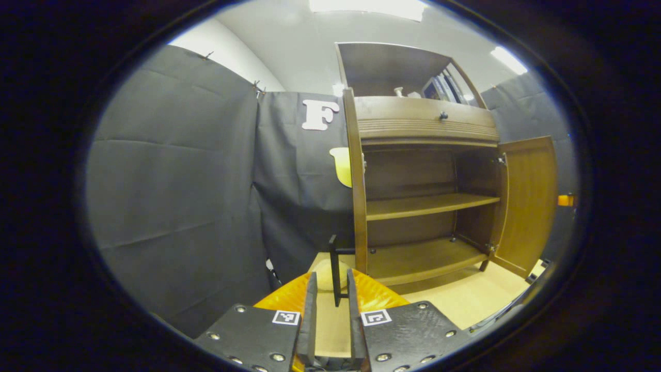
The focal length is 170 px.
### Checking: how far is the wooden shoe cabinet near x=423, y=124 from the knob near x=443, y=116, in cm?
9.4cm

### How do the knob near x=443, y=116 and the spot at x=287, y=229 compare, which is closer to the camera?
The knob near x=443, y=116

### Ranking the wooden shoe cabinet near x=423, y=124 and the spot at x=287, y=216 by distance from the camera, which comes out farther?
The spot at x=287, y=216

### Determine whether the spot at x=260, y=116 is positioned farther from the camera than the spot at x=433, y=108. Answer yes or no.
Yes

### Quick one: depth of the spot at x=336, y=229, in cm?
102.9cm

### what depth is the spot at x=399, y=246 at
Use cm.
79.2cm

